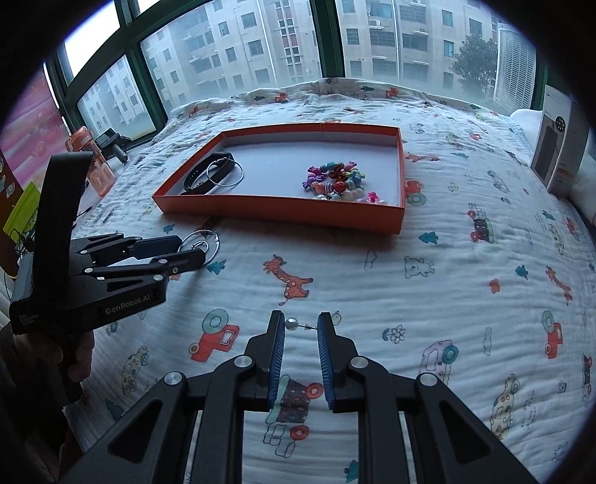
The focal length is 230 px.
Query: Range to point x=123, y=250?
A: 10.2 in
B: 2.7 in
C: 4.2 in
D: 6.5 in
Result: D
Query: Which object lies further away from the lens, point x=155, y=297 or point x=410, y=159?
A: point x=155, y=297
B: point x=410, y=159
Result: B
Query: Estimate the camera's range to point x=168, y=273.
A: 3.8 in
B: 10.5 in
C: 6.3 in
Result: C
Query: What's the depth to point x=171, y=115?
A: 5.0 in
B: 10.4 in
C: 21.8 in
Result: C
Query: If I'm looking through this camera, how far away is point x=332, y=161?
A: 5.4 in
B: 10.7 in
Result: B
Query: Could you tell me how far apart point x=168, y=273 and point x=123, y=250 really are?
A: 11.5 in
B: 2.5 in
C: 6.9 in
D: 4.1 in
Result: B
